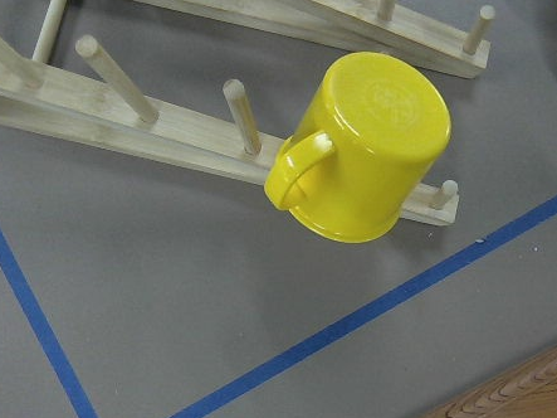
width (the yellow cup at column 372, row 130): 6.4 centimetres.
